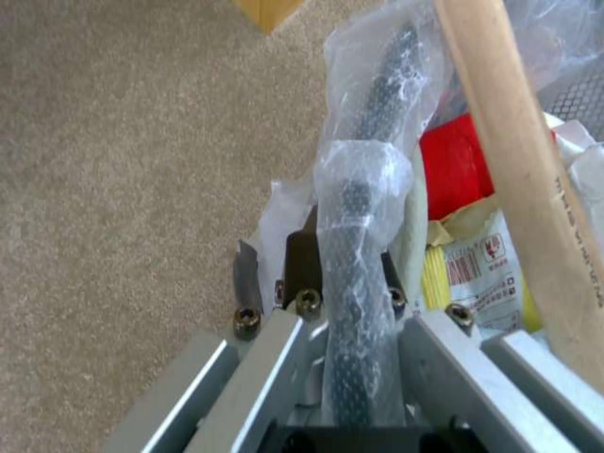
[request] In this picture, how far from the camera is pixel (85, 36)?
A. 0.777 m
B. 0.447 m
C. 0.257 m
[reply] B
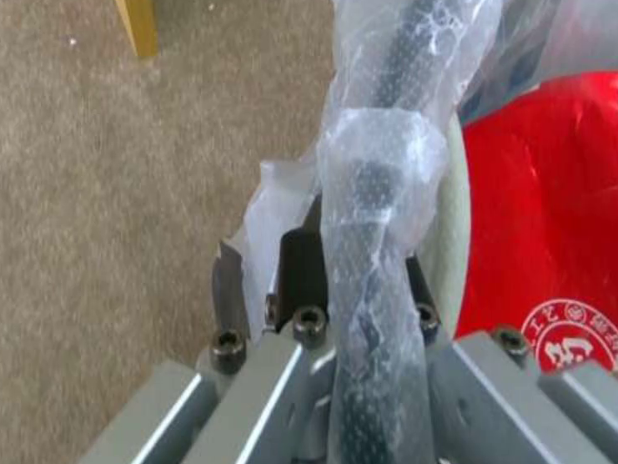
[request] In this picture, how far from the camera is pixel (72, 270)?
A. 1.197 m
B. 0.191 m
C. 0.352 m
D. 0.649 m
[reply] C
